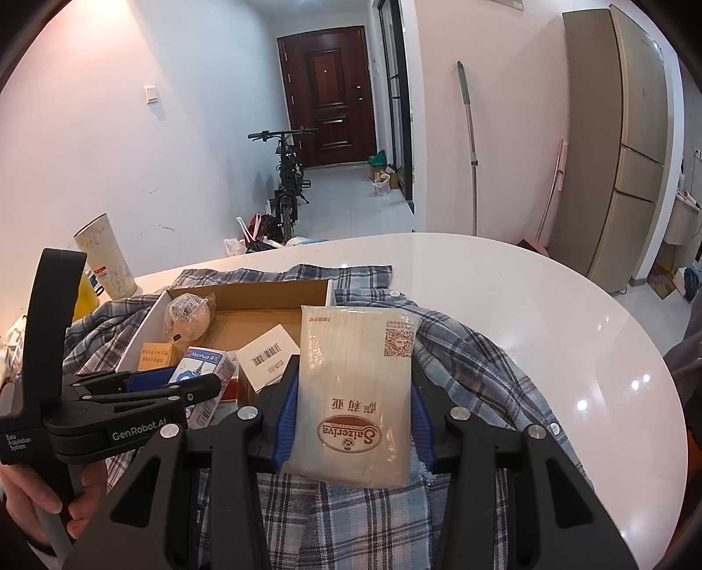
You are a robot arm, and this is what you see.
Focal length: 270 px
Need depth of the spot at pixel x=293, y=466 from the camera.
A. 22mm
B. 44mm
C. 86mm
C.
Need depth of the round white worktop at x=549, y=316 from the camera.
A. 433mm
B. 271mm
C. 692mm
B.
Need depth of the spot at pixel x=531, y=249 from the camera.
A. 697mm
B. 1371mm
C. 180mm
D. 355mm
B.
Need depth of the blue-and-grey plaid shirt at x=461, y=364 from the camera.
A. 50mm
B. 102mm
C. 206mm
C.
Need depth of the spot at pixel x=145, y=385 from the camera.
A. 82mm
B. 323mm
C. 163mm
C.
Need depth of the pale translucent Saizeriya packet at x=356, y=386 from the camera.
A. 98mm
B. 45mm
A.
